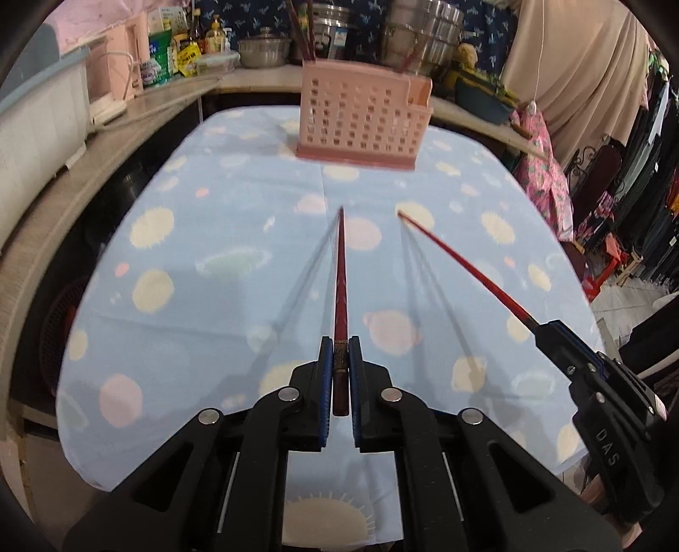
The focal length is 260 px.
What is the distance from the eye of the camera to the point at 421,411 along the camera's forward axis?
66 mm

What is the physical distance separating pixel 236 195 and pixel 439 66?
820 mm

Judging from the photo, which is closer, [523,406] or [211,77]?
[523,406]

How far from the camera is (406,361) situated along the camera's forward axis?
0.198 metres

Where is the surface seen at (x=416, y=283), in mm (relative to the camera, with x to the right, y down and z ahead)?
(73, 8, 244)

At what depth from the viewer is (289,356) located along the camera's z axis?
0.617 feet

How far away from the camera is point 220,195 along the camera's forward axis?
281mm

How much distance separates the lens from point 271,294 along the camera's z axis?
21.6 centimetres

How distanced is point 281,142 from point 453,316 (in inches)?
14.02

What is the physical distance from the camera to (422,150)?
0.427 metres

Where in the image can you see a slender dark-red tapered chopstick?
(340,271)

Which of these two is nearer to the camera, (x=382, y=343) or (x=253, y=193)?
(x=382, y=343)

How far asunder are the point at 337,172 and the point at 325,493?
0.352 meters

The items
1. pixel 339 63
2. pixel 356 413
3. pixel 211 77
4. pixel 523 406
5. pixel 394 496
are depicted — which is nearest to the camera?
pixel 356 413

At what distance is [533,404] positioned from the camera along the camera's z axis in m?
0.179

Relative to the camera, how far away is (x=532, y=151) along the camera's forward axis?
61.6 centimetres

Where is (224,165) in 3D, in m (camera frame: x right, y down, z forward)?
(-0.164, -0.156, 0.320)

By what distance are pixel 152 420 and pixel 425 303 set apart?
254 millimetres
